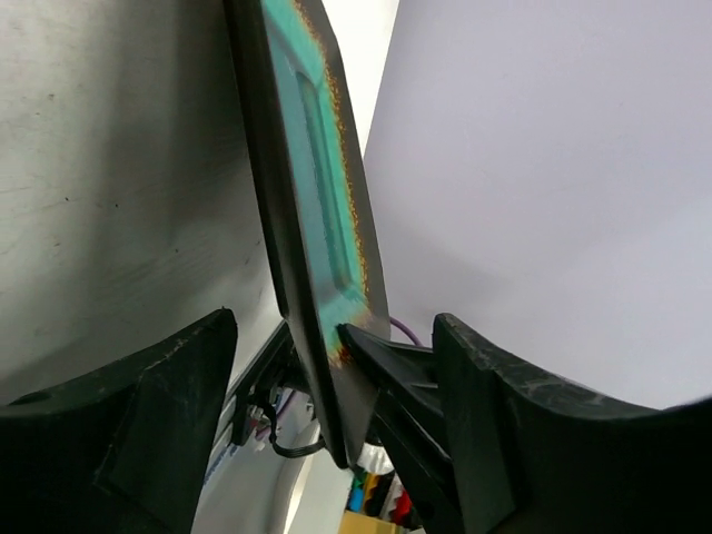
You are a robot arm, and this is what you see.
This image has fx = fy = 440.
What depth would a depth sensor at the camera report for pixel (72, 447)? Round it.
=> 6 cm.
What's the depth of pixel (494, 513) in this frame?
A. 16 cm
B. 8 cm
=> B.
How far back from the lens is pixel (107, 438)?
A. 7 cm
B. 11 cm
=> A.
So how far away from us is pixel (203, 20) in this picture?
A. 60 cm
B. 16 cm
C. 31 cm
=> B.
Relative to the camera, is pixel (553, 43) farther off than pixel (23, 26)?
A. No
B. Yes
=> B.
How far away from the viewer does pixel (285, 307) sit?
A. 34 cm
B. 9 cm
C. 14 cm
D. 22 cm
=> C.
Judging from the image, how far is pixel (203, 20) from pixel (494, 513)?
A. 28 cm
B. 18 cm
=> B.
